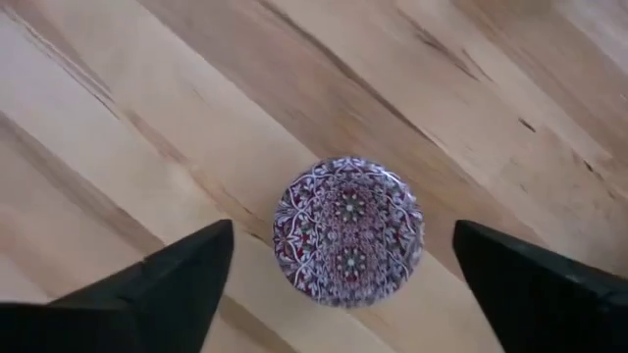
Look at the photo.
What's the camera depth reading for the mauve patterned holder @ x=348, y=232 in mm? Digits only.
124
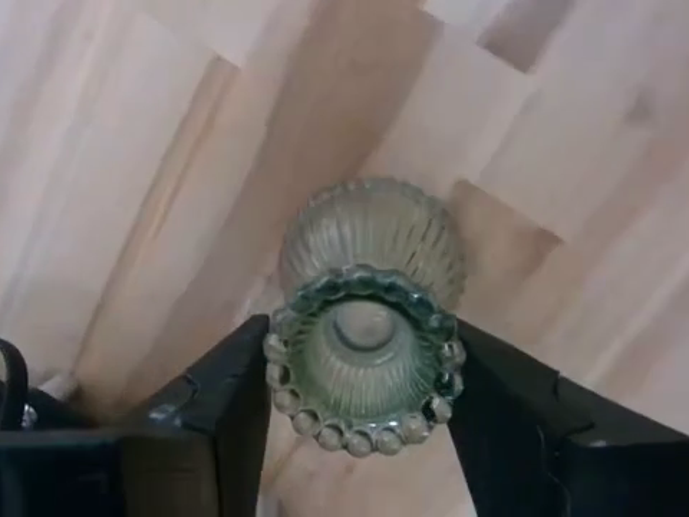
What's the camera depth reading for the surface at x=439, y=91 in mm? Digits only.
163
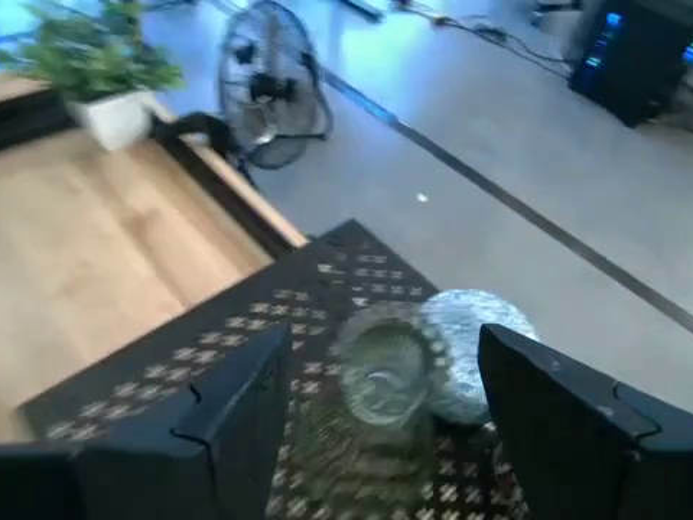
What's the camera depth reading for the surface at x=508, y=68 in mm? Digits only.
2768
